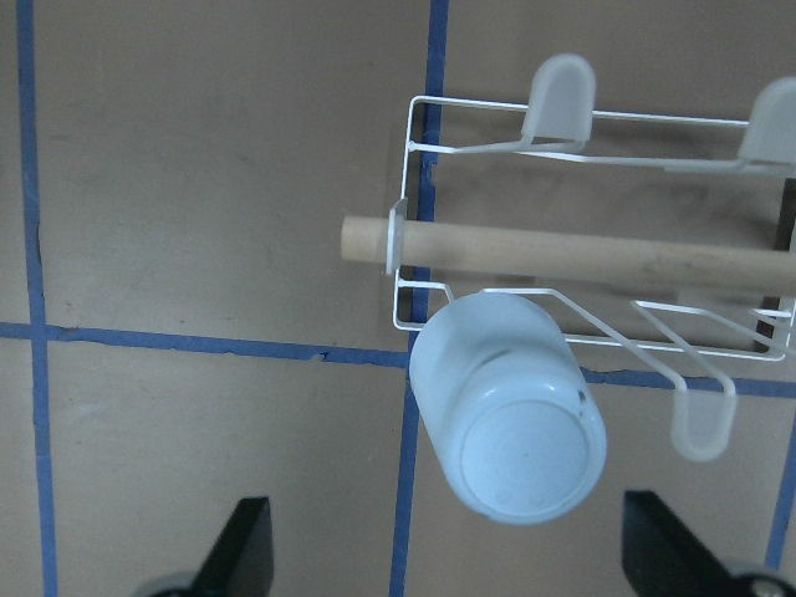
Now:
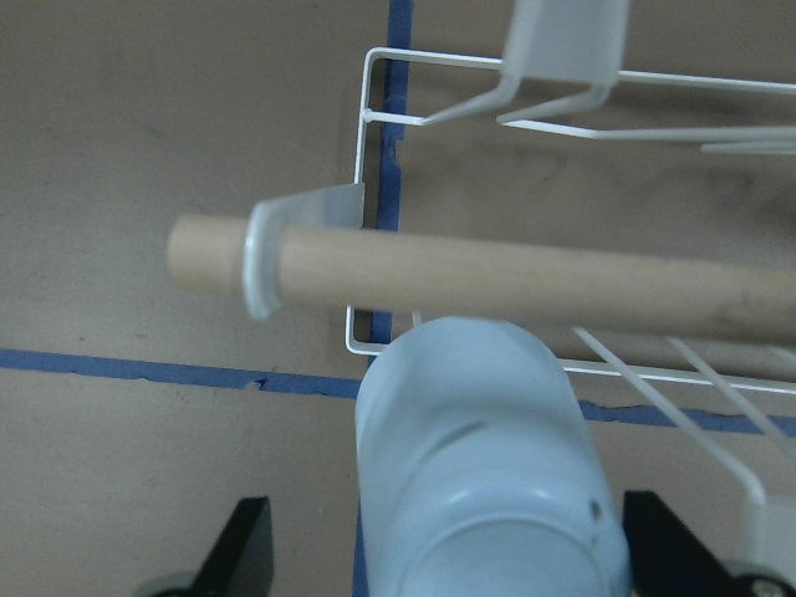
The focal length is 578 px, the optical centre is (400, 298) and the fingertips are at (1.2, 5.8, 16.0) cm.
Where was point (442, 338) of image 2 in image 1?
[477, 304]
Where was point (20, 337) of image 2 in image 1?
[132, 321]
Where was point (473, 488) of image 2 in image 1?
[505, 384]
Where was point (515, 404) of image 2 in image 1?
[530, 340]
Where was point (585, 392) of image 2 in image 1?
[581, 359]
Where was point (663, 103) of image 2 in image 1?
[633, 132]
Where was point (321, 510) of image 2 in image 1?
[370, 459]
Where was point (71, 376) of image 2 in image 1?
[172, 351]
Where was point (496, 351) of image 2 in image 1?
[515, 312]
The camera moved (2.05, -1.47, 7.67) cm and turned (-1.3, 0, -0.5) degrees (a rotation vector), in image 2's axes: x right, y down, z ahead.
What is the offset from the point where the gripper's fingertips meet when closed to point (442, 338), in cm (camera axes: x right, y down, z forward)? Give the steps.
In image 1: (477, 304)
Lens distortion: small
Corrected for the turn = (477, 304) rotated by (1.3, 0, 0.5) degrees = (477, 292)
Parallax in y = 292 - 338 = -46 px
Pixels from centre = 292 - 298 = -6 px
Depth = (focal length * move down - pixels from centre * move ahead) / parallax = (578 * (-1.47) - (-6) * 7.67) / (-46) = (-849.66 - (-46.02)) / (-46) = -803.64 / (-46) = 17.5 cm
Right of the camera = (x - centre x) * depth / focal length = (442 - 400) * 17.5 / 578 = 1.3 cm
Down from the camera = (y - centre y) * depth / focal length = (338 - 298) * 17.5 / 578 = 1.2 cm
From the fingertips = (right, down, depth) - fingertips = (1.3, 1.2, 17.5) - (1.2, 5.8, 16.0) = (0.1, -4.6, 1.5) cm
Would closing now pinch that exact spot? no
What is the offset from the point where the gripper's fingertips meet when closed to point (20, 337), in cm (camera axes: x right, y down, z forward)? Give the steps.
In image 1: (132, 321)
Lens distortion: small
Corrected for the turn = (132, 321) rotated by (1.3, 0, 0.5) degrees = (132, 306)
Parallax in x = 132 - 20 = 112 px
Pixels from centre = 132 - 400 = -268 px
Depth = (focal length * move right - pixels from centre * move ahead) / parallax = (578 * 2.05 - (-268) * 7.67) / 112 = (1184.9 - (-2055.56)) / 112 = 3240.46 / 112 = 28.9 cm
Right of the camera = (x - centre x) * depth / focal length = (20 - 400) * 28.9 / 578 = -19.0 cm
Down from the camera = (y - centre y) * depth / focal length = (337 - 298) * 28.9 / 578 = 1.9 cm
From the fingertips = (right, down, depth) - fingertips = (-19.0, 1.9, 28.9) - (1.2, 5.8, 16.0) = (-20.2, -3.9, 12.9) cm
Would closing now pinch that exact spot? no
